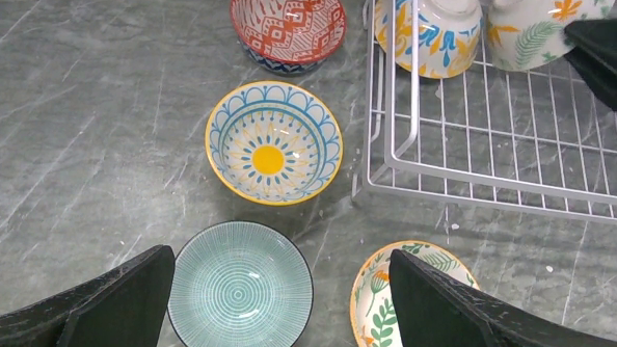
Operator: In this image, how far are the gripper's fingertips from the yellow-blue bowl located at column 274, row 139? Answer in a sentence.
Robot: Distance is 27.5 centimeters.
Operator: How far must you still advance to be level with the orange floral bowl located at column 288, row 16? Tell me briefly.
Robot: 37.2 centimeters ahead.
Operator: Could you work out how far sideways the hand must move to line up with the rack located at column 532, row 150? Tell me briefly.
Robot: Approximately 28.7 centimeters right.
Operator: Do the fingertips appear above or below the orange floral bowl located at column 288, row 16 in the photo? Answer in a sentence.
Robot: In the photo, the fingertips are below the orange floral bowl located at column 288, row 16.
